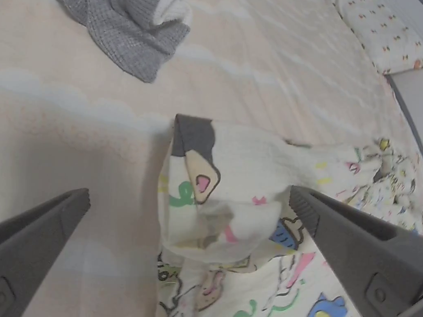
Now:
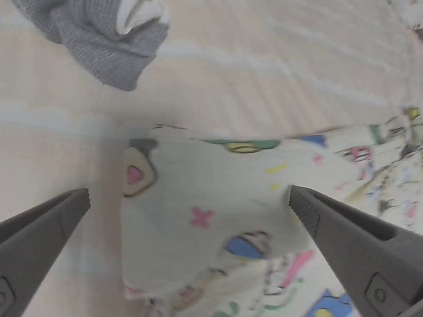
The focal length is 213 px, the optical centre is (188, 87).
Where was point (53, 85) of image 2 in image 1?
[70, 61]
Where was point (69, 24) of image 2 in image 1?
[102, 3]
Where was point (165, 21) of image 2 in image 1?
[187, 24]
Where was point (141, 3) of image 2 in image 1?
[175, 0]
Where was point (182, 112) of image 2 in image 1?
[198, 111]
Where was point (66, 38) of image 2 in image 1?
[94, 16]
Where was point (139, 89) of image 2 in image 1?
[157, 82]
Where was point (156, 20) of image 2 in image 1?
[180, 21]
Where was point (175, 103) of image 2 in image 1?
[192, 101]
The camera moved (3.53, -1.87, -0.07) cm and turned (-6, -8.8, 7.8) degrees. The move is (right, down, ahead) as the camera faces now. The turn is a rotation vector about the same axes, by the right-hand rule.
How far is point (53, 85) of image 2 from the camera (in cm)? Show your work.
Match in image 1: (70, 61)
Lens distortion: too large to triangulate
Depth by eye ≈ 13.0 cm
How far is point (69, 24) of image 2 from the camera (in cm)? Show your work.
Match in image 1: (102, 3)
Lens distortion: too large to triangulate
Depth by eye ≈ 12.7 cm
